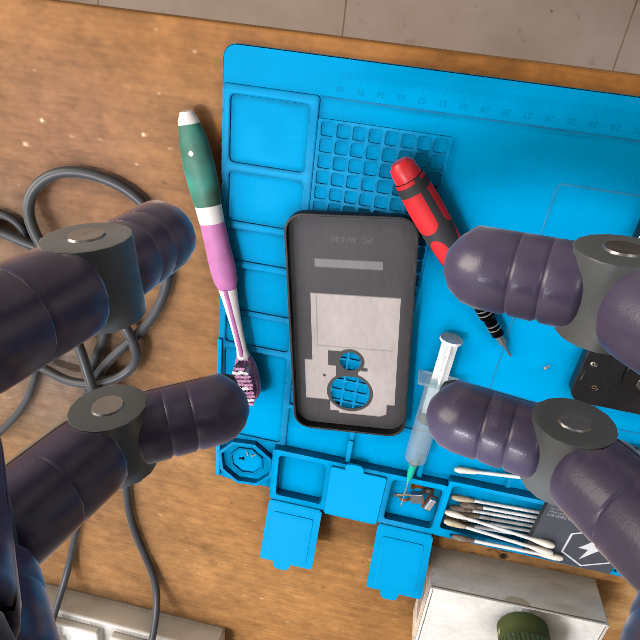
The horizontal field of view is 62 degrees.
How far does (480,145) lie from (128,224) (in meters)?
0.196

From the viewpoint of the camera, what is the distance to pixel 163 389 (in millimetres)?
143

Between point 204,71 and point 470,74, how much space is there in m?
0.131

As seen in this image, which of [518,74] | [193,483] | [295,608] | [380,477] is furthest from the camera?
[295,608]

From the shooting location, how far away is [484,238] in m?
0.117

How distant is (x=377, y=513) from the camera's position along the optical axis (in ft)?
1.267

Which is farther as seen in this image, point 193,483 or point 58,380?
point 193,483

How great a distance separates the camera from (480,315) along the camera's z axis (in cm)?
29.6

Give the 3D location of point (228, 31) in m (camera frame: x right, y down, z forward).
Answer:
(-0.045, -0.141, 0.261)

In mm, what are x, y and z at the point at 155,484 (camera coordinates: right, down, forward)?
(-133, 133, 432)

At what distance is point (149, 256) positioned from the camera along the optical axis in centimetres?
12.4

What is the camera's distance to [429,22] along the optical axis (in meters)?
0.889

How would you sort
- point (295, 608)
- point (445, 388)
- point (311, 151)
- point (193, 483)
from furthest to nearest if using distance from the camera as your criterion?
point (295, 608), point (193, 483), point (311, 151), point (445, 388)

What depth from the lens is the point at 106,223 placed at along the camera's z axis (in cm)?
12.3

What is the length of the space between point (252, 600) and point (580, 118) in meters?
0.457

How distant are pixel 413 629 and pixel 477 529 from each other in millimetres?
119

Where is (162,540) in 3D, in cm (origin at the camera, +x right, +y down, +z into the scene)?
(-13.7, 19.2, 46.5)

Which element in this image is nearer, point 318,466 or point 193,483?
point 318,466

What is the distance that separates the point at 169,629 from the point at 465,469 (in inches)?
13.33

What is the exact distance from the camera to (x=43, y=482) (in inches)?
4.47

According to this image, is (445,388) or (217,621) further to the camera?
(217,621)

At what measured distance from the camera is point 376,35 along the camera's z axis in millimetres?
912

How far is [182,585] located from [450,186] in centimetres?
42.7
